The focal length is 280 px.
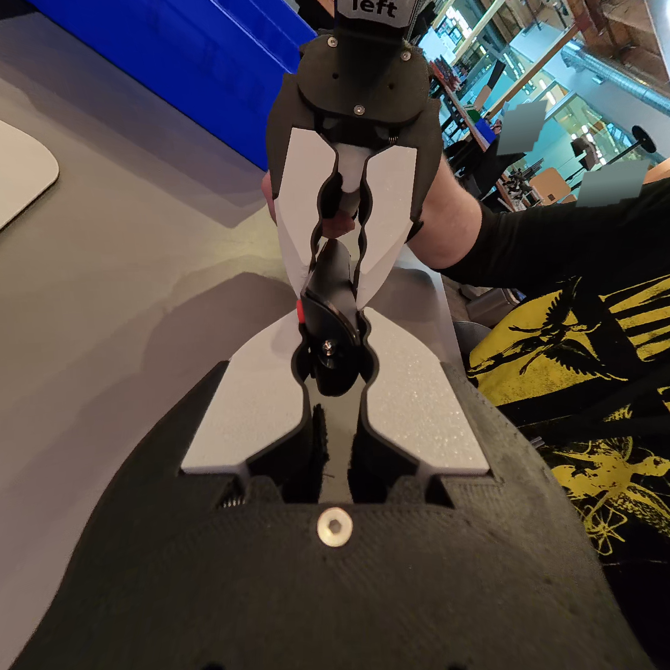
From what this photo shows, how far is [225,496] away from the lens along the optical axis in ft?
0.193

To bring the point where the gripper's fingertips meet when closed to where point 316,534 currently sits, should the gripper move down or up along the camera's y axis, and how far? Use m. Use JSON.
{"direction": "down", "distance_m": 0.045}

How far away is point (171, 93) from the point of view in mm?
288

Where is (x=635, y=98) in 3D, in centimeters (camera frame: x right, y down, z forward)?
(454.4, -356.4, 424.4)

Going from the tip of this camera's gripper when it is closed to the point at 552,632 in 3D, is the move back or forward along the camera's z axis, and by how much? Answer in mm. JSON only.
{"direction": "back", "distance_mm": 105}

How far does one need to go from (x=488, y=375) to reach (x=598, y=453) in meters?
0.144

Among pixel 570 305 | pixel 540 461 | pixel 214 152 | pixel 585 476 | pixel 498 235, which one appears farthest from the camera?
pixel 498 235

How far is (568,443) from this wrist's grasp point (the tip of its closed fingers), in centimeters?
29.2

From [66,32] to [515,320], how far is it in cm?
57.0

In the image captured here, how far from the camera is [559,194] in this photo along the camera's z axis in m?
2.723

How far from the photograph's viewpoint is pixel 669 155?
12.193 ft

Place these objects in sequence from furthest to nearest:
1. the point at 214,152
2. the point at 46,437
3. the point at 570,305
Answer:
the point at 570,305, the point at 214,152, the point at 46,437

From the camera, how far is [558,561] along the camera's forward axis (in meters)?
0.048

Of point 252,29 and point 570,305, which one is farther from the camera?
point 252,29

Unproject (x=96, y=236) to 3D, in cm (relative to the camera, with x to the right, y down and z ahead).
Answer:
(-16.3, -6.7, 19.2)

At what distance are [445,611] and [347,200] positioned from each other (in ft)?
0.668

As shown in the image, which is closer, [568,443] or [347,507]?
[347,507]

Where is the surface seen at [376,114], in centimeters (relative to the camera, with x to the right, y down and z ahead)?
(2.2, -11.8, 15.1)

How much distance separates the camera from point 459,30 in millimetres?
4747

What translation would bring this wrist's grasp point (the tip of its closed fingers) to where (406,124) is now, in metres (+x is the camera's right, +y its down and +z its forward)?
(0.038, -0.105, 0.011)

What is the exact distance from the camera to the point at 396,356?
0.095 meters

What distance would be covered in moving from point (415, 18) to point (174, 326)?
0.741 feet

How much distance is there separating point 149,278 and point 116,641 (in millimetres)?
209

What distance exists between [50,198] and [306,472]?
0.253 metres

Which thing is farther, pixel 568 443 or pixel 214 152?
pixel 214 152

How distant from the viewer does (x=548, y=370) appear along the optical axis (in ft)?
1.059

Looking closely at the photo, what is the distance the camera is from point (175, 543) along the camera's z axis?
4.7 centimetres
